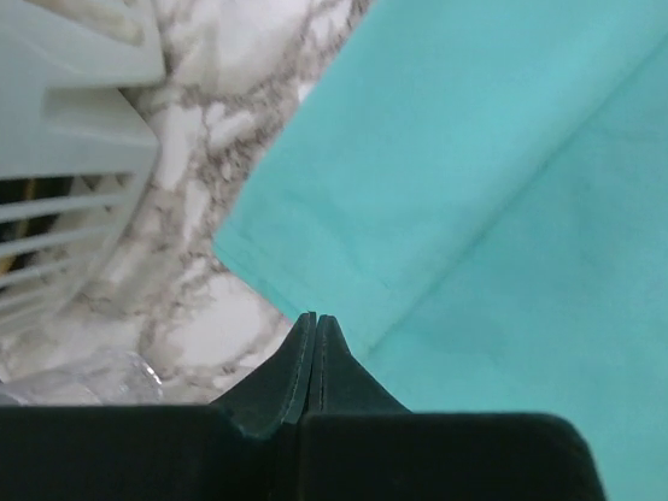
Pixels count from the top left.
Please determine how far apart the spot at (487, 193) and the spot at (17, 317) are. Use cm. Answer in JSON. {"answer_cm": 29.4}
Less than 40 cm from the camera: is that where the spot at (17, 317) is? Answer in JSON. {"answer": true}
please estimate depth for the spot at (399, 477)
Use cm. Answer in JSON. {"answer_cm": 3.0}
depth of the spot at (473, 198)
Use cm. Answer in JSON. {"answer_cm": 25.2}
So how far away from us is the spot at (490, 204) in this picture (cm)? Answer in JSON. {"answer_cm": 25.0}
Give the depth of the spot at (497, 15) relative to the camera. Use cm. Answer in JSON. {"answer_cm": 23.7}
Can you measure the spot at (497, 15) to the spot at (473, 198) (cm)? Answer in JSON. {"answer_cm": 9.1}
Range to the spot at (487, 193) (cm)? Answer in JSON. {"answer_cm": 25.0}
